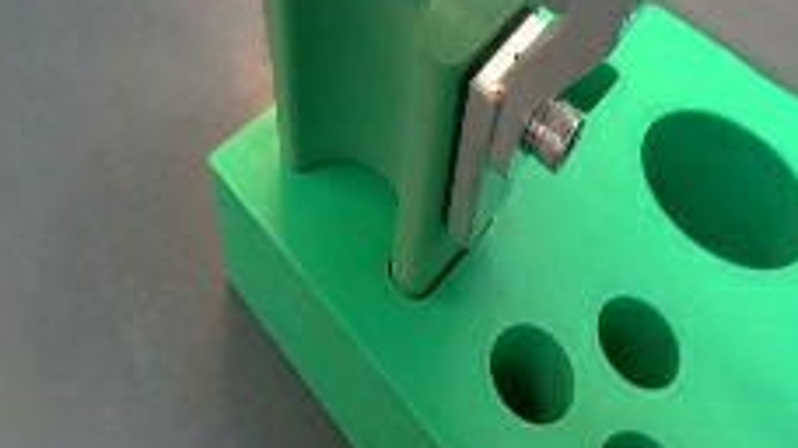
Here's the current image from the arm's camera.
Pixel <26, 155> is 0.0 cm above the table.
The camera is 17.2 cm above the table.
